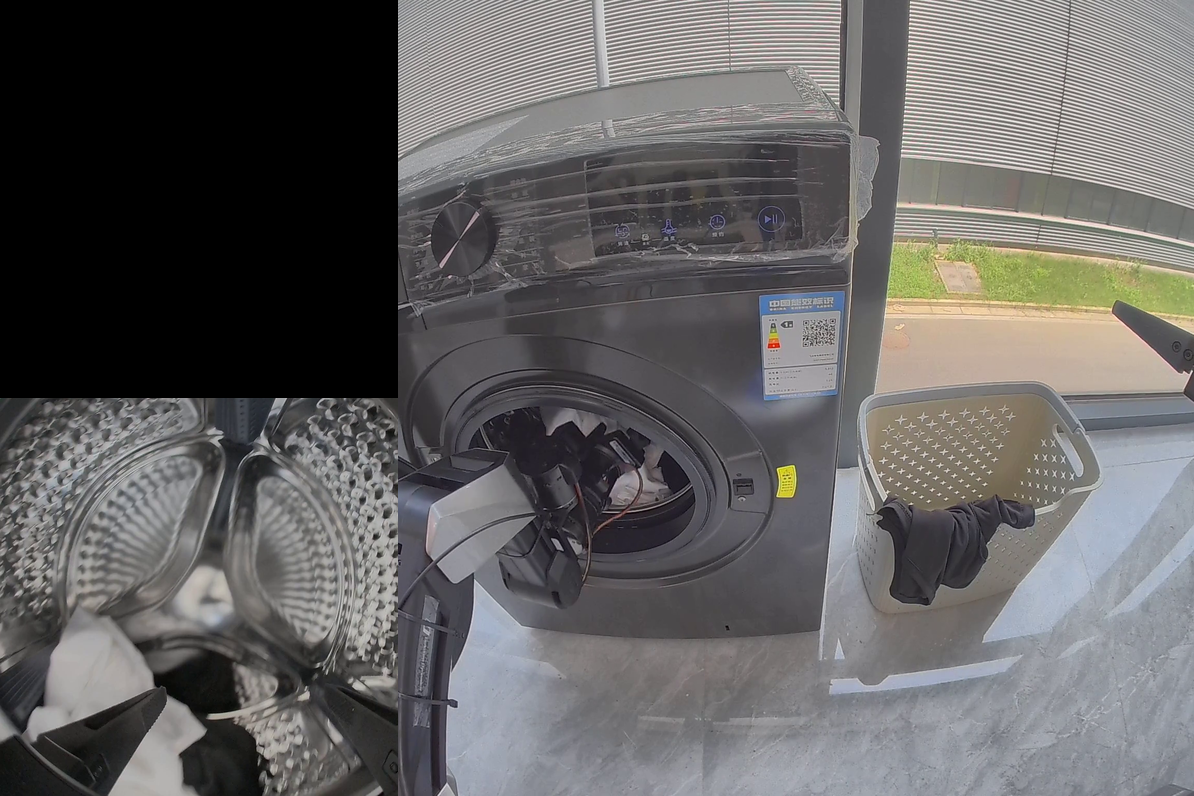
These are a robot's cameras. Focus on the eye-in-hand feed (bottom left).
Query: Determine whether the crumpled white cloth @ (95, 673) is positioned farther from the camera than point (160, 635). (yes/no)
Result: no
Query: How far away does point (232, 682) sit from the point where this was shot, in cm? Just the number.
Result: 27.4
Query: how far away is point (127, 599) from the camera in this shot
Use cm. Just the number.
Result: 24.7
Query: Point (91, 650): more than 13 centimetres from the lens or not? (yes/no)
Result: yes
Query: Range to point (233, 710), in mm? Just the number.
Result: 284
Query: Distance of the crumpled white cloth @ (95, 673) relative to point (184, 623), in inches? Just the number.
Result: 5.1
